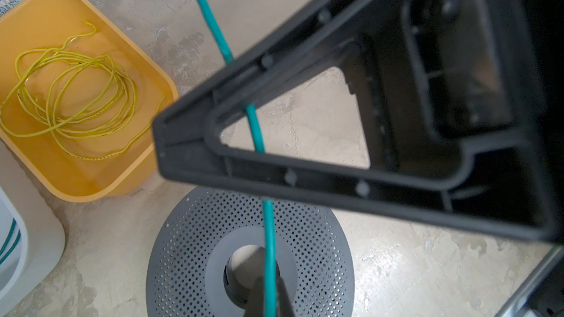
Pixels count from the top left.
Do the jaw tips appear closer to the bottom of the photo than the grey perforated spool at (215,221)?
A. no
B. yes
B

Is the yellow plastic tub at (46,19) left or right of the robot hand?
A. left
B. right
A

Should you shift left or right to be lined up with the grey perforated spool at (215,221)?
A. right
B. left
B

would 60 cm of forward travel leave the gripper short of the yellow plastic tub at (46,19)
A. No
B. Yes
A

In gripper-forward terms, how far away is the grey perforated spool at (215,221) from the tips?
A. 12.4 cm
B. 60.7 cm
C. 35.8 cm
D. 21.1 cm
A

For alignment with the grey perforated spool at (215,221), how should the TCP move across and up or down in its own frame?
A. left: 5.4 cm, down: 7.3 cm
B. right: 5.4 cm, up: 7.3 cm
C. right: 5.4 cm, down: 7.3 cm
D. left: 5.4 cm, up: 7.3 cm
A

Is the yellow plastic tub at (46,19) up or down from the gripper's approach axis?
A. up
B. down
A

